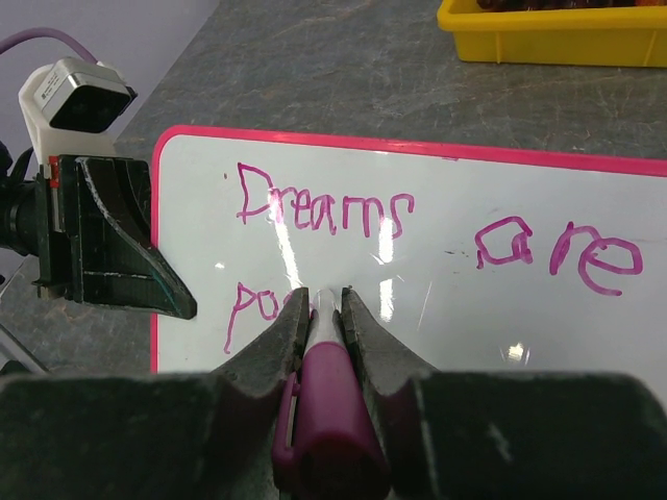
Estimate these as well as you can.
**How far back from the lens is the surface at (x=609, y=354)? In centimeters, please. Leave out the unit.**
15.5

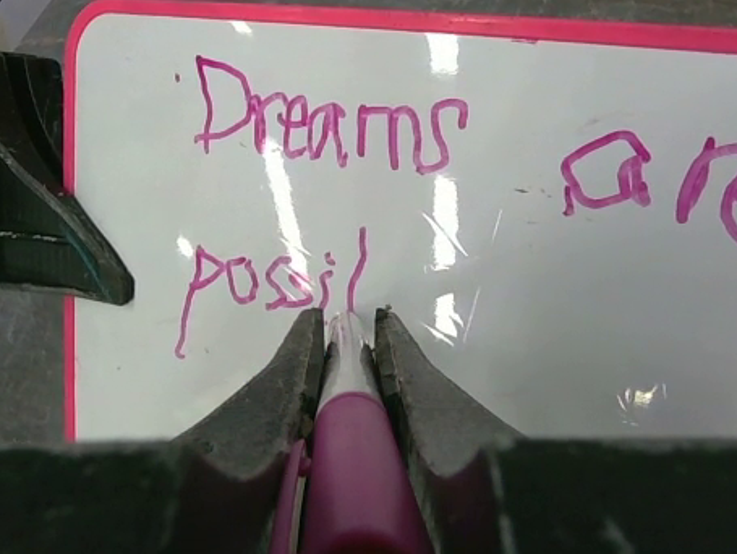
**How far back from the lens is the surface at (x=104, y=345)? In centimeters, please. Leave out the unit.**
27.9

